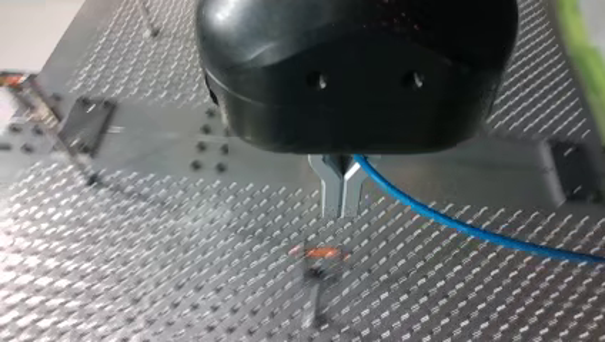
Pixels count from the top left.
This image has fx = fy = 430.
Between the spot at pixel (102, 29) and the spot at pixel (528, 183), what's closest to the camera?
the spot at pixel (528, 183)

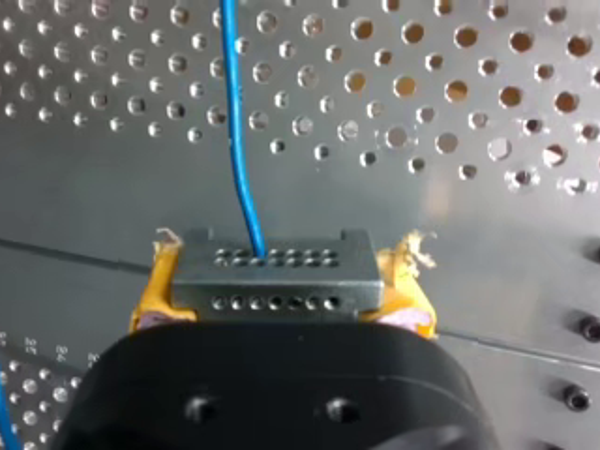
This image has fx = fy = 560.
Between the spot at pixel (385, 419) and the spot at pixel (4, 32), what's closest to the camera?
the spot at pixel (385, 419)

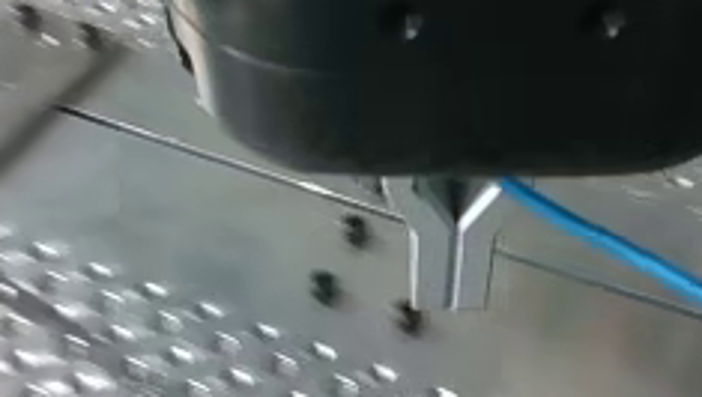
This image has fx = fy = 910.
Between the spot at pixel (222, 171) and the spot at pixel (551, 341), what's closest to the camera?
the spot at pixel (551, 341)

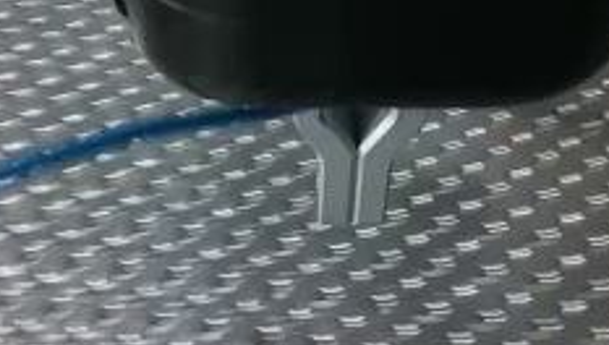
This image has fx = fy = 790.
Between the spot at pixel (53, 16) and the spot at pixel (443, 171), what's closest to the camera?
the spot at pixel (443, 171)

